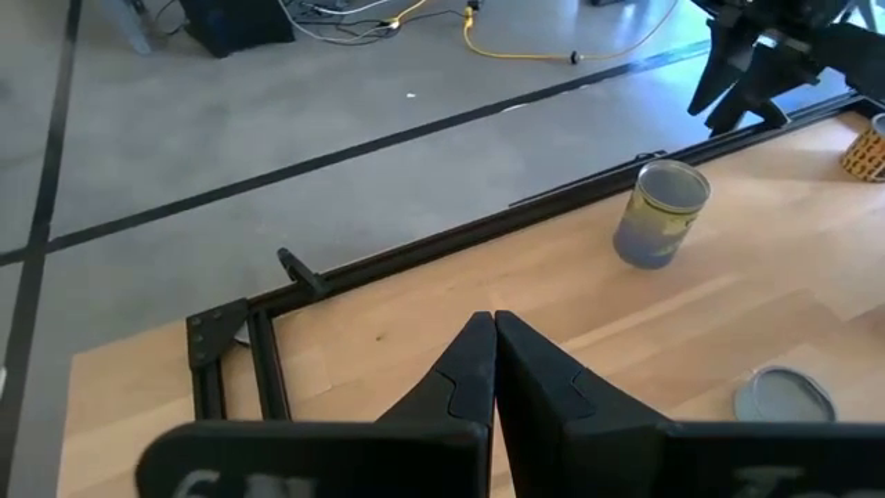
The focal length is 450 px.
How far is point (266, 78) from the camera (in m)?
2.32
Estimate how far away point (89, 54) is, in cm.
251.9
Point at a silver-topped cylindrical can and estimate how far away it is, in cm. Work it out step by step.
Location: (671, 191)
Endpoints: (629, 261), (685, 165)
Size in the image = sqrt((685 - 629)^2 + (261 - 165)^2) = 111 px
Actual size ≈ 11.4 cm
Depth = focal length * actual size / size in the image = 450 * 11.4 / 111 = 46.2 cm
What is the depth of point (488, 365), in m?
0.08
